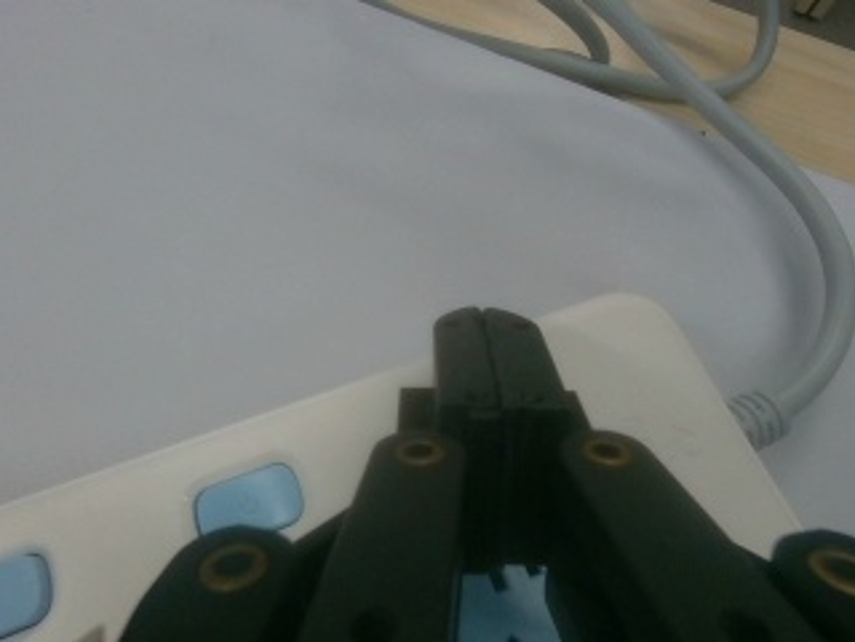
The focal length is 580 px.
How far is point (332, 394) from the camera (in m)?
0.111
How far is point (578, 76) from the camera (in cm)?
21.3
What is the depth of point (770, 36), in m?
0.214
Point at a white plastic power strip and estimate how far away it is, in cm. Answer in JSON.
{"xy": [105, 525], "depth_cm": 9.9}
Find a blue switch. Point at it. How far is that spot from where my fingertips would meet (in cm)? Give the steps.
Where the fingertips would meet: at (475, 354), depth ≈ 11.2 cm
Blue switch: at (255, 501), depth ≈ 10.2 cm
Ahead = object depth − fingertip depth = 10.2 − 11.2 = -1.0 cm
Right of the fingertips ≈ -3.9 cm
Down from the fingertips ≈ 2.5 cm
Total distance = √(ahead² + right² + down²) = √((-1.0)² + (-3.9)² + 2.5²) = 4.7 cm
